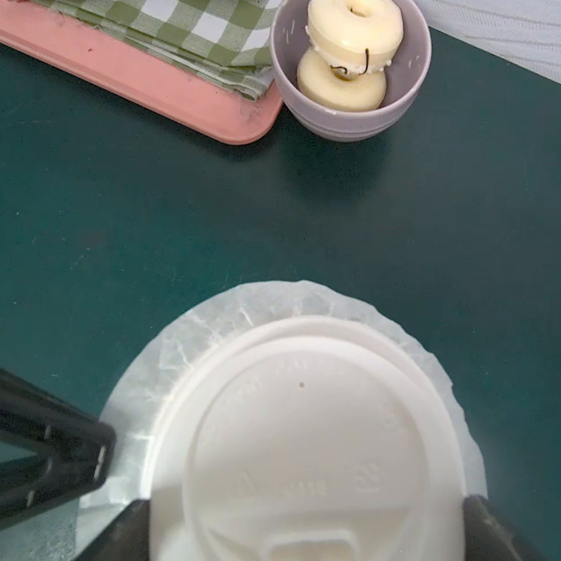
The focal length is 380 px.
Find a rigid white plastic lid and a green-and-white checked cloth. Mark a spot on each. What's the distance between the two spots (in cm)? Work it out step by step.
Rigid white plastic lid: at (305, 467), depth: about 10.2 cm
Green-and-white checked cloth: at (180, 15), depth: about 35.0 cm
Difference across the image: about 30.9 cm
Depth difference = 35.0 - 10.2 = 24.8 cm
Distance = sqrt(difference across the image^2 + depth difference^2) = sqrt(30.9^2 + 24.8^2) = 39.6 cm
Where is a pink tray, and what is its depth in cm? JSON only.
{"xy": [32, 29], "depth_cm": 34.4}
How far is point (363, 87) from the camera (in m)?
0.292
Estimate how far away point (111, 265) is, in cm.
30.5
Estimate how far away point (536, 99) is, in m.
0.360
